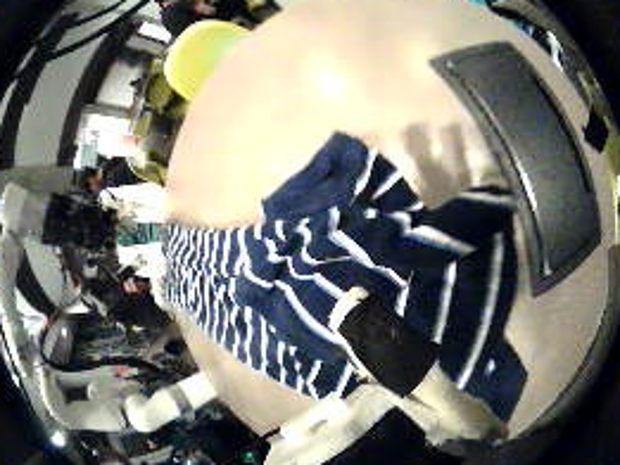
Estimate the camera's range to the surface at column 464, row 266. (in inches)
around 3.5 inches
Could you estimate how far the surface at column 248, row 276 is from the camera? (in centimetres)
around 15.9 centimetres
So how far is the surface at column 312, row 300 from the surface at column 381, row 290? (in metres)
around 0.050 metres
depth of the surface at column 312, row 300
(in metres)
around 0.129 metres
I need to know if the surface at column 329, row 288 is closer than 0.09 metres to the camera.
no
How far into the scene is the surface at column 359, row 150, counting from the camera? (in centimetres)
around 12.7 centimetres
